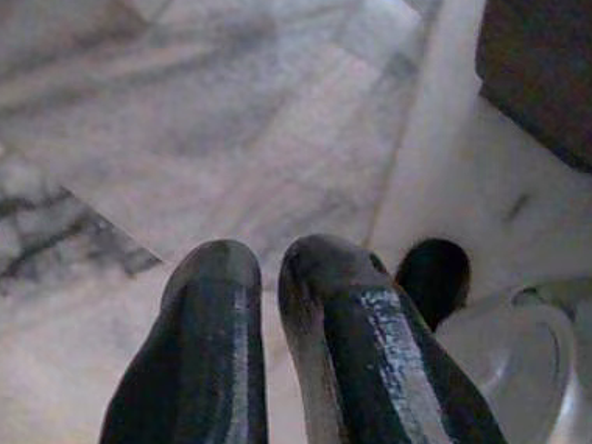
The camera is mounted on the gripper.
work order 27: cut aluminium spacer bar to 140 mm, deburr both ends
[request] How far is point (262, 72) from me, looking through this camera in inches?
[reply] Roughly 26.0 inches.
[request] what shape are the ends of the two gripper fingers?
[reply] rounded, like blunt tips
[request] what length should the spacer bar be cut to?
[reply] the spacer bar should be cut to 140 mm.
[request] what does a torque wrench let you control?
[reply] it lets you control how tightly a bolt or nut gets turned.
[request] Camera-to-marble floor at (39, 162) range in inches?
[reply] It's 26.0 inches away.
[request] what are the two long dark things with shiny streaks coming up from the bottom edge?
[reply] they look like the fingers of the gripper.
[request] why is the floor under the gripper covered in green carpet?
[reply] it isn't carpet, it's a pale stone-look floor with grey veining.
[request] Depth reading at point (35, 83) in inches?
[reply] Somewhere near 26.0 inches.
